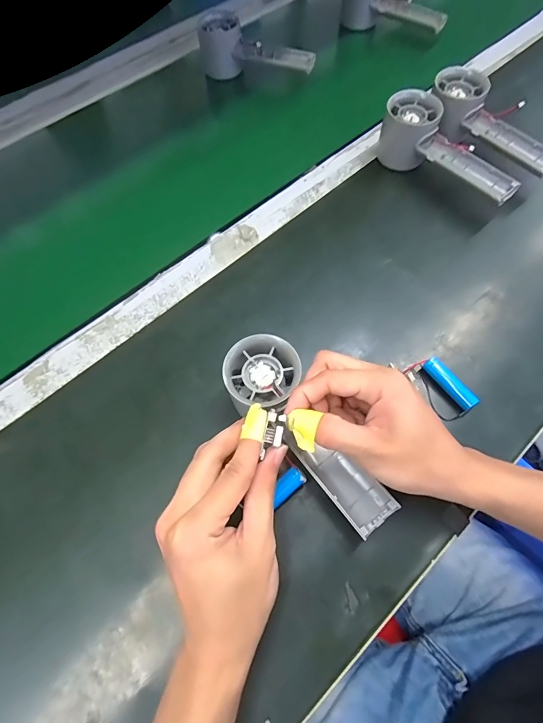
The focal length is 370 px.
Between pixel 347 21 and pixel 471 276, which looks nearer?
pixel 471 276

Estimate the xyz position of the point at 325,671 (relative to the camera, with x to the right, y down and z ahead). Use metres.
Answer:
(0.036, 0.207, 0.245)

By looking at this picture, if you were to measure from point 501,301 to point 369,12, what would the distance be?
48.5 cm

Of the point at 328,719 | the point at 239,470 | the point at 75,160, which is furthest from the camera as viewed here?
the point at 75,160

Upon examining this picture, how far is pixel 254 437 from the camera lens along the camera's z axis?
0.751 ft

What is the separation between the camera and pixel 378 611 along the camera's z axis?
0.253 meters

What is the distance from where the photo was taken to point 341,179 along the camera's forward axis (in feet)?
1.387

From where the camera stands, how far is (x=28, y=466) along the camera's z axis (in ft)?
0.977

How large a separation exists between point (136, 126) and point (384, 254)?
1.062 meters

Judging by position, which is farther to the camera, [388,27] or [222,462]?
[388,27]

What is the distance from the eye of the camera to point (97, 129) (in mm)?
1057

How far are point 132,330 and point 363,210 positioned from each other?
0.275 m

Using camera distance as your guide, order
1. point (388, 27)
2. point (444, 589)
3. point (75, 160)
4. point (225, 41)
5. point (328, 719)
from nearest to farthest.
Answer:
point (328, 719) → point (444, 589) → point (225, 41) → point (388, 27) → point (75, 160)

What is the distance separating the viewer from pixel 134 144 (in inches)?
43.88

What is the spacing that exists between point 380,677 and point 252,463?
1.089ft

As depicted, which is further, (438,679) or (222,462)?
(438,679)

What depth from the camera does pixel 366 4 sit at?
530mm

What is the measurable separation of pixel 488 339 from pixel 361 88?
473 millimetres

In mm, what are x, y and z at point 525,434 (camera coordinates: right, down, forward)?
(206, 59, 300)

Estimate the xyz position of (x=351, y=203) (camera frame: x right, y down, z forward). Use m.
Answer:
(0.088, -0.174, 0.409)

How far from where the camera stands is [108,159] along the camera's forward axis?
110.1 centimetres

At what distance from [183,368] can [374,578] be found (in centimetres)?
22.4

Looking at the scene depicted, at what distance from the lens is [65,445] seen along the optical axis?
306 millimetres
